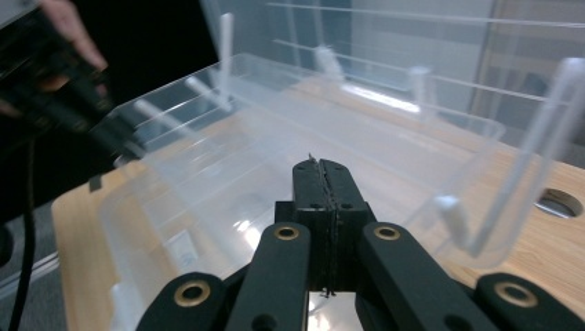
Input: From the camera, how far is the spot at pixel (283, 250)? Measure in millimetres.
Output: about 66 mm
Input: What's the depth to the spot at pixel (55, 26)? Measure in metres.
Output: about 0.207 m
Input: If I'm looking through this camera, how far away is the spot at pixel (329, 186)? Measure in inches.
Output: about 3.8 in
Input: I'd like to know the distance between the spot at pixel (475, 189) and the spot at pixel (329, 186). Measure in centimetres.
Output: about 37.3 cm
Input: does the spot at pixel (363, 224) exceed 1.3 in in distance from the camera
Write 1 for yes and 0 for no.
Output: 1
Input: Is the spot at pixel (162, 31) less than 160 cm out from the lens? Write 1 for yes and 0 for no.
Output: 1
